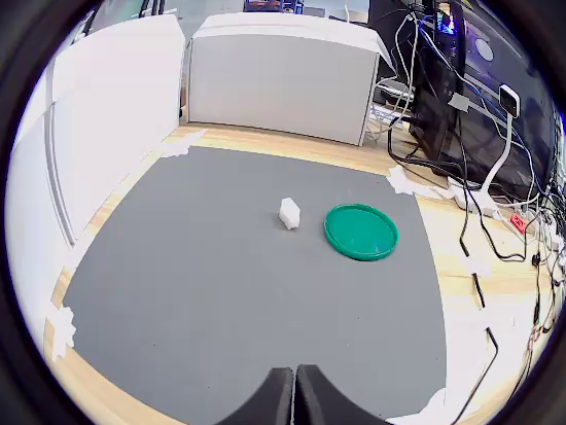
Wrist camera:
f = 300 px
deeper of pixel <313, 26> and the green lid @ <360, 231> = pixel <313, 26>
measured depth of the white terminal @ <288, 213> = 30.7 cm
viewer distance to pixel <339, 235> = 30.7 cm
